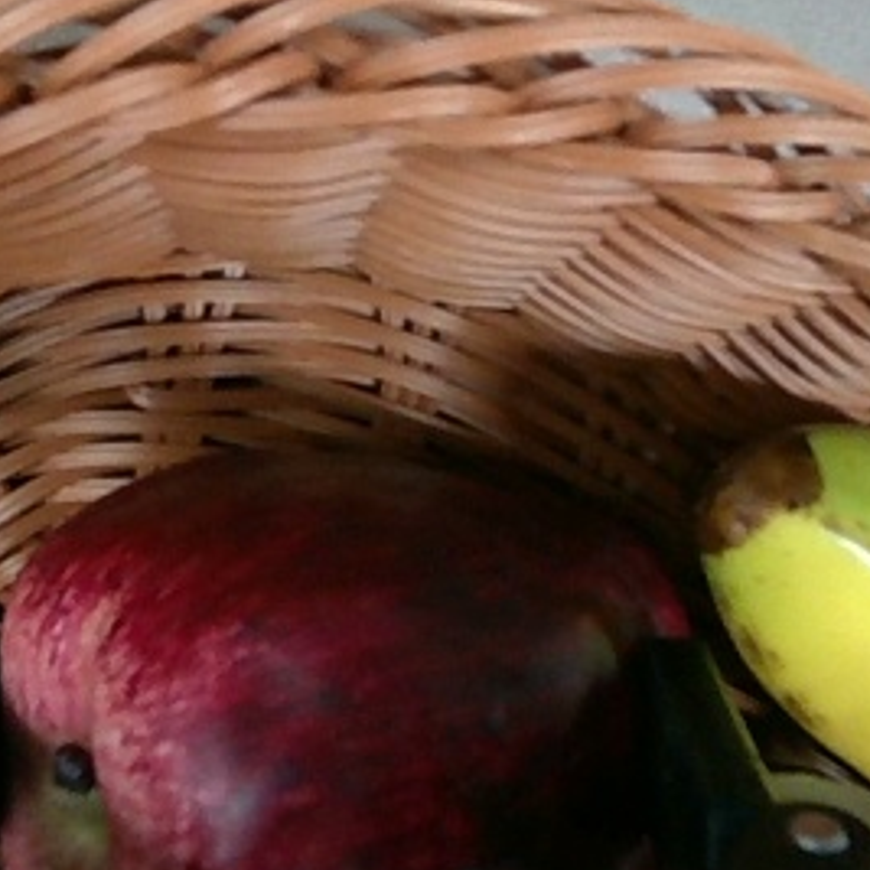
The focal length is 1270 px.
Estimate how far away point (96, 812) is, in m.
0.121
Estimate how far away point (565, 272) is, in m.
0.143
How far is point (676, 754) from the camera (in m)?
0.130
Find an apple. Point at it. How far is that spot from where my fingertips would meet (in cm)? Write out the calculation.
Where the fingertips would meet: pixel (325, 726), depth ≈ 16.4 cm
Apple: pixel (324, 780), depth ≈ 11.5 cm
Forward = object depth − fingertip depth = 11.5 − 16.4 = -4.9 cm
Right of the fingertips ≈ 0.3 cm
Down from the fingertips ≈ -1.3 cm
Straight-line distance = √(forward² + right² + down²) = √((-4.9)² + 0.3² + (-1.3)²) = 5.1 cm
